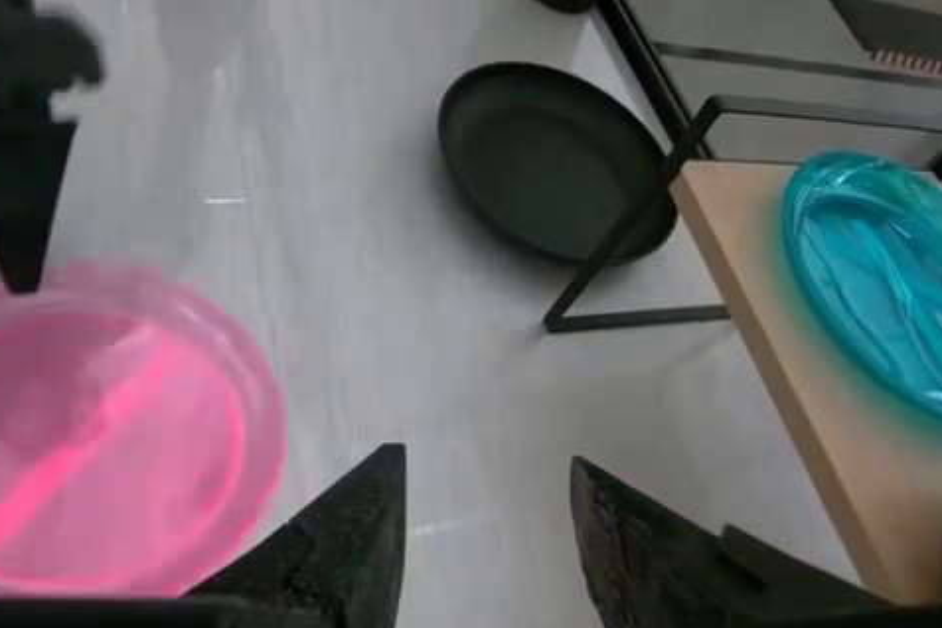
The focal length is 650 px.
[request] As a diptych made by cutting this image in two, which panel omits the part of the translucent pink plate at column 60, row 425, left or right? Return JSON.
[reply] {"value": "right"}
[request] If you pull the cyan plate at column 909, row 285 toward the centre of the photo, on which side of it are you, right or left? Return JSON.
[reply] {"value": "left"}
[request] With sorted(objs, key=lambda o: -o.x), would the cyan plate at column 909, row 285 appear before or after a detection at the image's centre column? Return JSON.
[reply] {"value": "before"}
